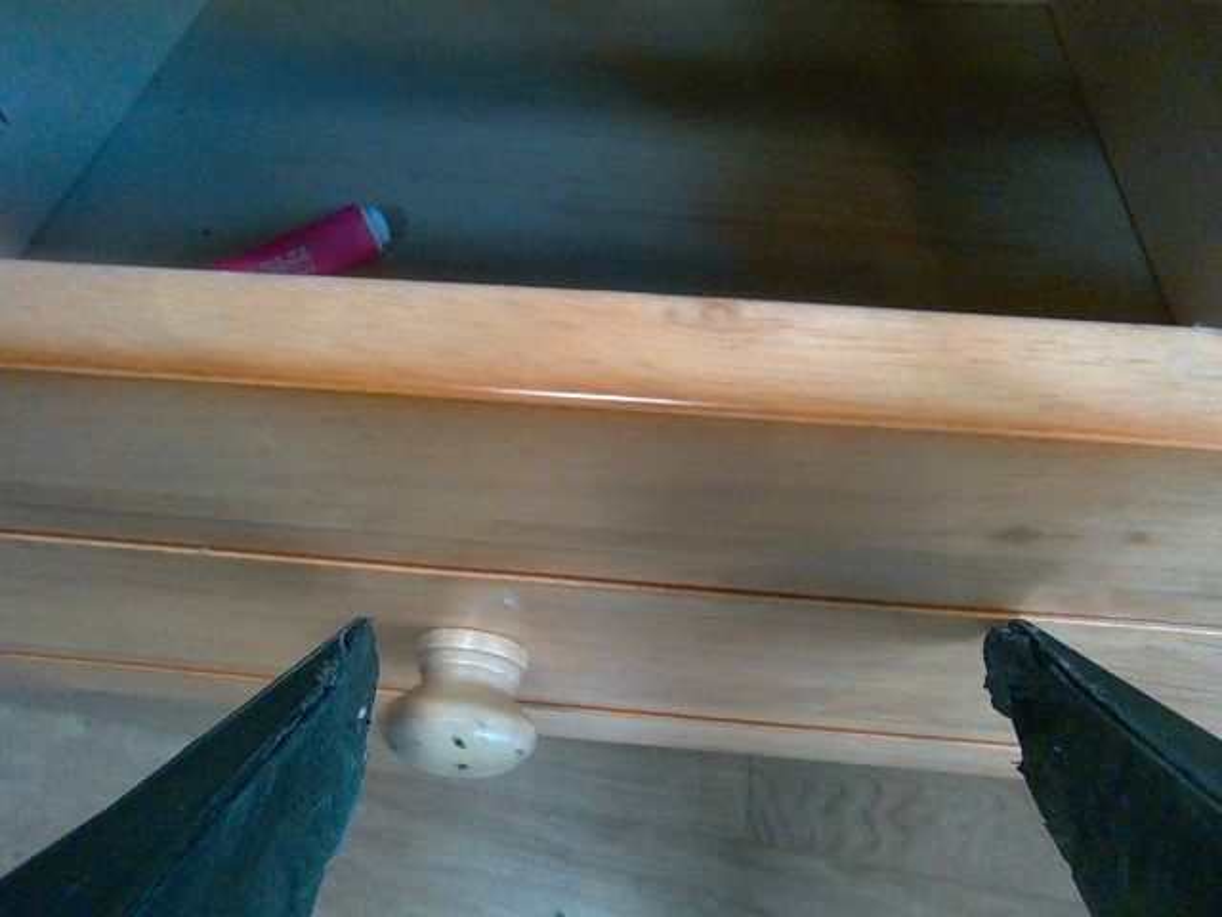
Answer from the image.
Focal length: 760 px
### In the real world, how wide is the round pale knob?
1.8 centimetres.

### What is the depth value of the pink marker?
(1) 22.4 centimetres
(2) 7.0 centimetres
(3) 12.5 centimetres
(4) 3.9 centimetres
1

